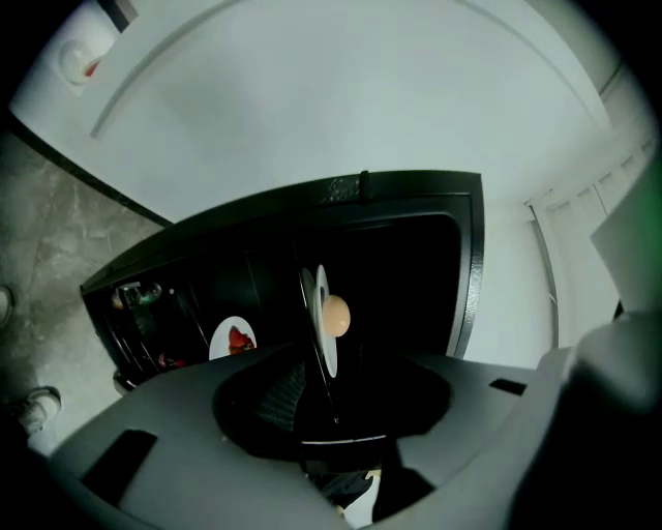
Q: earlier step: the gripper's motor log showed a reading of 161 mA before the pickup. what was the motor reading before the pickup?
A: it was 161 mA.
Q: From where the camera stands, is pixel (244, 156) or the smaller plate near (219, 340) closer?
A: The smaller plate near (219, 340).
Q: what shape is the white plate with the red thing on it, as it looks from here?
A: oval
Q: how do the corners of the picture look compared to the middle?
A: the corners are darkened, while the middle is brighter.
Q: Estimate the distance from the camera to pixel (273, 178).
A: 53.9 cm.
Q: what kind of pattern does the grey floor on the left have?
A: mottled, stone-like
